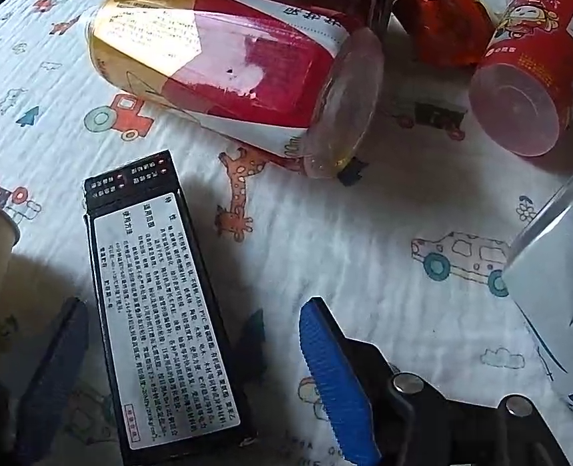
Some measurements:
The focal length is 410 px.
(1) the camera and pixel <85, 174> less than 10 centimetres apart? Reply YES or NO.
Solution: NO.
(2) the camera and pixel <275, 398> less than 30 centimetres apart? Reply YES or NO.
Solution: YES.
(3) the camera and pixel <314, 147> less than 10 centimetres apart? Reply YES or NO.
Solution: NO.
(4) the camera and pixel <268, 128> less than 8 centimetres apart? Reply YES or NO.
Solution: NO.
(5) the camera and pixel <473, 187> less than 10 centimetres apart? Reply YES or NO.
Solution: NO.
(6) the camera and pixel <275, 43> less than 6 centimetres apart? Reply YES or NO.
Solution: NO.
